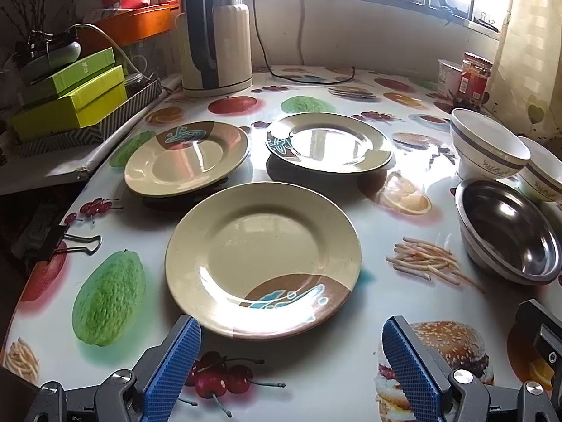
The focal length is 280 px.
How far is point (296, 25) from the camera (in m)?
0.547
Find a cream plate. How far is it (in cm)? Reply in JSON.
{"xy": [330, 143], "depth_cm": 31.9}
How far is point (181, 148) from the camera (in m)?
0.310
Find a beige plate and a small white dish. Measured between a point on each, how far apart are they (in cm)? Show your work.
Beige plate: pixel (262, 259), depth ≈ 21.2 cm
Small white dish: pixel (490, 153), depth ≈ 22.0 cm
Difference across the image ≈ 25.3 cm
Depth difference = 22.0 − 21.2 = 0.8 cm
Straight-line distance = √(difference across the image² + depth difference²) = √(25.3² + 0.8²) = 25.3 cm
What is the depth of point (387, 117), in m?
0.395
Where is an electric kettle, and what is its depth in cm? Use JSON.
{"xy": [214, 24], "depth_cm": 34.9}
